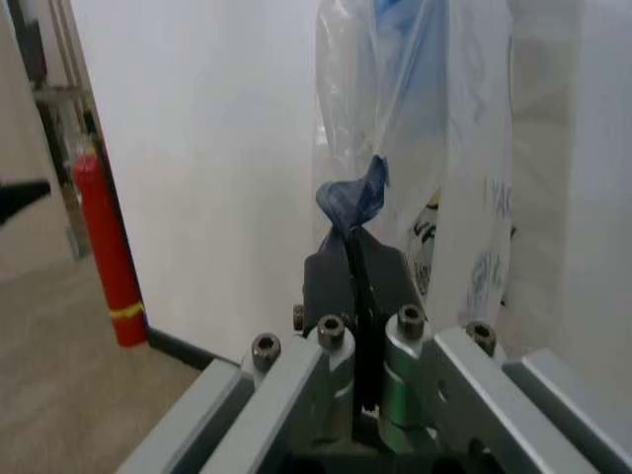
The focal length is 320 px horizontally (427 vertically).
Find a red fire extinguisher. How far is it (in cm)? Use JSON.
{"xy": [121, 291], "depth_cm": 90.5}
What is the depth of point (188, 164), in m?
0.655
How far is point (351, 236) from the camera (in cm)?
13.0
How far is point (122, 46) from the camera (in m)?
0.666
